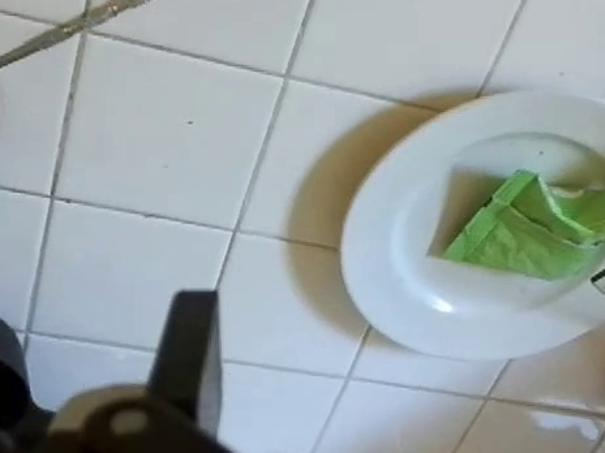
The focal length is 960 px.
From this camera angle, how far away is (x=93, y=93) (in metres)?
0.53

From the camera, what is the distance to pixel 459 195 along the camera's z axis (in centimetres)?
57.9

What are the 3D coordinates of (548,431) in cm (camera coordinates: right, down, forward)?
(18.8, 15.7, 73.6)

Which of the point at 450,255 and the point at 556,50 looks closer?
the point at 556,50

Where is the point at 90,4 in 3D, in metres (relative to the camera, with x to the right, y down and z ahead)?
(-0.110, -0.115, 0.493)

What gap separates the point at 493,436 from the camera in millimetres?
734

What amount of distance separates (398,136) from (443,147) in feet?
0.09

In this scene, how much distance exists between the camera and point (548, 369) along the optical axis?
0.69 m

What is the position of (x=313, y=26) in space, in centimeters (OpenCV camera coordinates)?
(0.6, -10.7, 51.0)

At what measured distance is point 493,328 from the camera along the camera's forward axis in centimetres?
63.7

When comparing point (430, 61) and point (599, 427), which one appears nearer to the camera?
point (430, 61)

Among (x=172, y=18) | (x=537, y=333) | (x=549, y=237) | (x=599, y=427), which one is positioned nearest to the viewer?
(x=172, y=18)

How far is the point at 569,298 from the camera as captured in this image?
628 mm

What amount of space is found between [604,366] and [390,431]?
163 mm

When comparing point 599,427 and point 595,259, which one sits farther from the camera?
point 599,427

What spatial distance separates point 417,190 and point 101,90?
192 mm

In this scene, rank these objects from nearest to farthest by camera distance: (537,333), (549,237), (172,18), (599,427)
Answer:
(172,18) < (549,237) < (537,333) < (599,427)

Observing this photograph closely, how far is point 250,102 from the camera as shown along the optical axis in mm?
536

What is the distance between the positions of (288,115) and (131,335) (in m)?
0.20

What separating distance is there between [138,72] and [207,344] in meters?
0.40

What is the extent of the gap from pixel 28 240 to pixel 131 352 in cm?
11.2

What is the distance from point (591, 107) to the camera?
53.5 cm

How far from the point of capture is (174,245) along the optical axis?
0.59m
